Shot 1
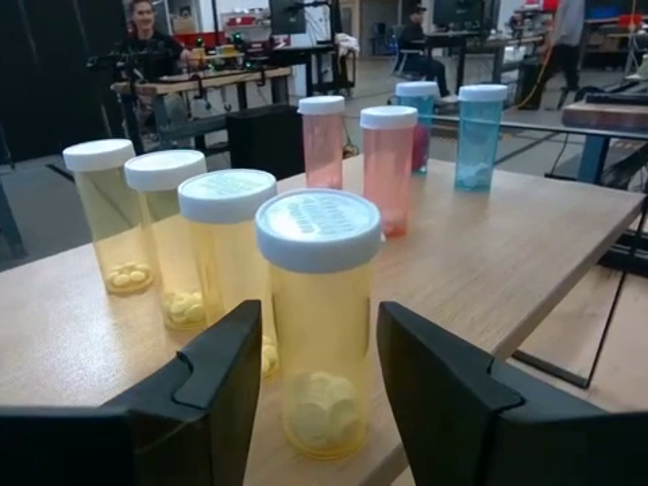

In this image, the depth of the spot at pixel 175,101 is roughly 324.2 centimeters.
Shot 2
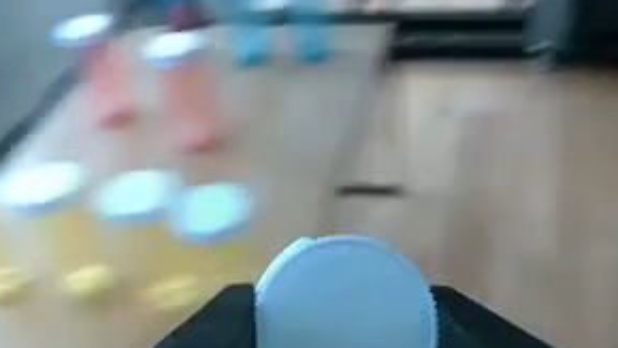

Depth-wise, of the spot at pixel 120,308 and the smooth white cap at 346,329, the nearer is the smooth white cap at 346,329.
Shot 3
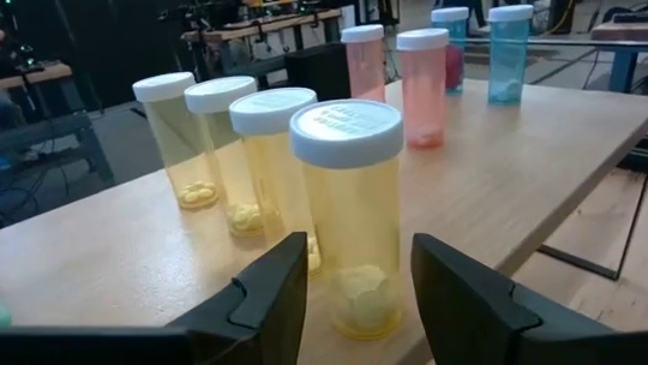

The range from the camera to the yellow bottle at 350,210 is 8.8 centimeters.
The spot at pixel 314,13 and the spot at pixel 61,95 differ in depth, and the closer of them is the spot at pixel 61,95.
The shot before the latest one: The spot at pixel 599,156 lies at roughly 55.5 centimeters from the camera.
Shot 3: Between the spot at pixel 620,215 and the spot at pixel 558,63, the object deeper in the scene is the spot at pixel 558,63.
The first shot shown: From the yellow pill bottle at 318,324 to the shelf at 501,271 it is 12.7 centimeters.
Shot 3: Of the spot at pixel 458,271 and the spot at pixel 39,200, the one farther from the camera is the spot at pixel 39,200.
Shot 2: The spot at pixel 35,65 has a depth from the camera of 268.2 centimeters.
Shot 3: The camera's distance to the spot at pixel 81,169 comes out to 287.4 centimeters.
